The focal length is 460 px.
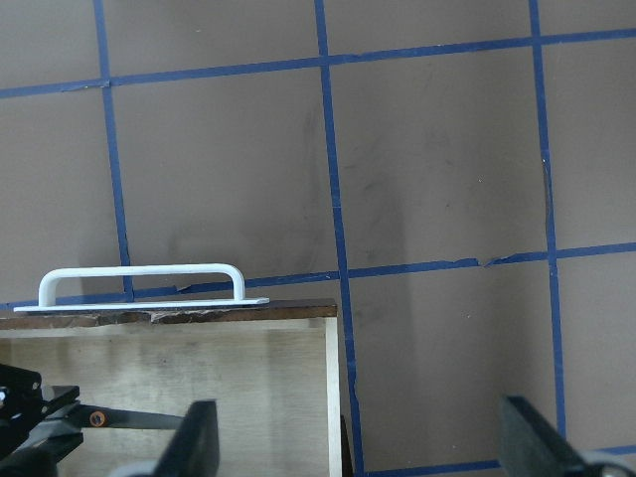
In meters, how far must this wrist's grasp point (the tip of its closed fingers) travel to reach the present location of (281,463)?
0.285

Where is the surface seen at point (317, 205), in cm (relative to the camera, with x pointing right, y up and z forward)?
(-0.7, 3.4, 51.7)

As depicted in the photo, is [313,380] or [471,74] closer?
[313,380]

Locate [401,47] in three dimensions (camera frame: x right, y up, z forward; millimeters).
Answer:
(87, 209, 509)

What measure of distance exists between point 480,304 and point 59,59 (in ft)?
1.793

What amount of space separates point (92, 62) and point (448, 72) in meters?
0.395

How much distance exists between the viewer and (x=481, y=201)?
0.518 meters

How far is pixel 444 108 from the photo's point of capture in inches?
20.19

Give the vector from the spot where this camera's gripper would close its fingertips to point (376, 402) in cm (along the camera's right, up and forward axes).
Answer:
(5.0, -13.3, 37.0)

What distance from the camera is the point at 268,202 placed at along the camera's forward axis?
1.694 feet

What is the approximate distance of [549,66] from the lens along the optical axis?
0.511 m

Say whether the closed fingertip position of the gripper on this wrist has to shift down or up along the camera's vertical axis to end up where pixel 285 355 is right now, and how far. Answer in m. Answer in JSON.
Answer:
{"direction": "down", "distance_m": 0.045}

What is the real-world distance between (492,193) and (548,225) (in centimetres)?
7.3

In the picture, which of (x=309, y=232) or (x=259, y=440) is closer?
(x=259, y=440)

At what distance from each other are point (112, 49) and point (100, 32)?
2.3cm

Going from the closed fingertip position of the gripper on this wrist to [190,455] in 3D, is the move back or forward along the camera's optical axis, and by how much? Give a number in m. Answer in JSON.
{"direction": "back", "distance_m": 0.045}

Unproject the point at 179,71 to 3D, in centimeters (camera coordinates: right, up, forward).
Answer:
(-16.0, 18.3, 50.9)

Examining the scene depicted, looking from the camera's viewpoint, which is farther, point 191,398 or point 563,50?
point 563,50

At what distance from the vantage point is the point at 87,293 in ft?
1.710

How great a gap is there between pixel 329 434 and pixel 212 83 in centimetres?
38.1

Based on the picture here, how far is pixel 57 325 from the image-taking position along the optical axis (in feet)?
1.123

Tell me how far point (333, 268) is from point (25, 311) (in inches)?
11.60

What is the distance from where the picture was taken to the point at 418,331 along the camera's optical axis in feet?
1.724

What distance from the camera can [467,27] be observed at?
509mm

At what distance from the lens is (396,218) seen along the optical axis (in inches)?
20.41
